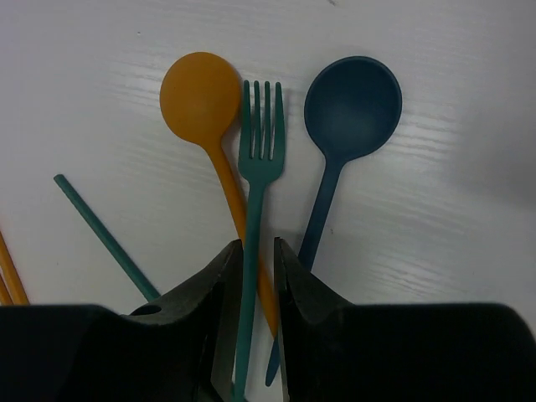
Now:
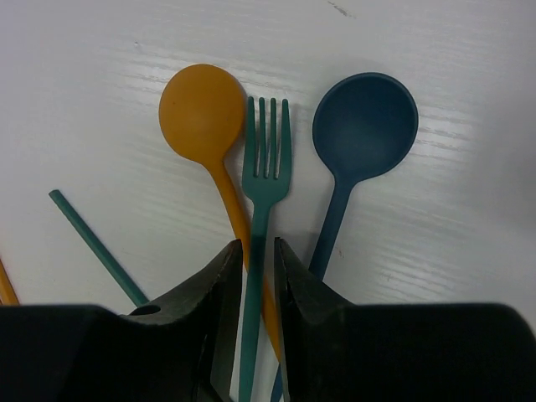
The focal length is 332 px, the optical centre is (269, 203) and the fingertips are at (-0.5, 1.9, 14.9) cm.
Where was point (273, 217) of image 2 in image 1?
[268, 196]
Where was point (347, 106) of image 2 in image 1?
[336, 88]
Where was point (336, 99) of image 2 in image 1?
[325, 82]
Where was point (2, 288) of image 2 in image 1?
[9, 278]
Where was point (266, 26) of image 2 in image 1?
[260, 16]
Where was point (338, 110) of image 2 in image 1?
[327, 92]
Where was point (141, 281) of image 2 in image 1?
[145, 266]
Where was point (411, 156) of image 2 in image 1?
[396, 137]
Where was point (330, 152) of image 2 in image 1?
[321, 133]
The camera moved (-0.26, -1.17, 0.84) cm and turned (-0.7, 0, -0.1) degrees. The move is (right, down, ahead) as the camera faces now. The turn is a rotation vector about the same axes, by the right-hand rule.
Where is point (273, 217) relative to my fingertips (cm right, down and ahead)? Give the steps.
In image 1: (268, 196)
Lens distortion: small
Corrected for the turn = (268, 196) rotated by (0.7, 0, 0.1) degrees = (268, 192)
Shift in y = 192 - 217 = -25 px
Pixels from centre = 192 - 203 = -11 px
Depth = (focal length * move down - pixels from centre * move ahead) / shift = (332 * (-1.17) - (-11) * 0.84) / (-25) = (-388.44 - (-9.24)) / (-25) = -379.2 / (-25) = 15.2 cm
Right of the camera = (x - centre x) * depth / focal length = (273 - 269) * 15.2 / 332 = 0.2 cm
Down from the camera = (y - centre y) * depth / focal length = (217 - 203) * 15.2 / 332 = 0.6 cm
Offset = (right, down, depth) - fingertips = (0.2, 0.6, 15.2) - (-0.5, 1.9, 14.9) = (0.7, -1.3, 0.3) cm
Between the fingers? maybe
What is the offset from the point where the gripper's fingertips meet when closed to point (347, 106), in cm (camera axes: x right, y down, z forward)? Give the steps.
In image 1: (336, 88)
Lens distortion: small
Corrected for the turn = (336, 88) rotated by (0.7, 0, 0.1) degrees = (336, 84)
Shift in y = 84 - 106 = -22 px
Pixels from centre = 84 - 203 = -119 px
Depth = (focal length * move down - pixels from centre * move ahead) / shift = (332 * (-1.17) - (-119) * 0.84) / (-22) = (-388.44 - (-99.96)) / (-22) = -288.48 / (-22) = 13.1 cm
Right of the camera = (x - centre x) * depth / focal length = (347 - 269) * 13.1 / 332 = 3.1 cm
Down from the camera = (y - centre y) * depth / focal length = (106 - 203) * 13.1 / 332 = -3.8 cm
Offset = (right, down, depth) - fingertips = (3.1, -3.8, 13.1) - (-0.5, 1.9, 14.9) = (3.6, -5.7, -1.8) cm
Between the fingers? no
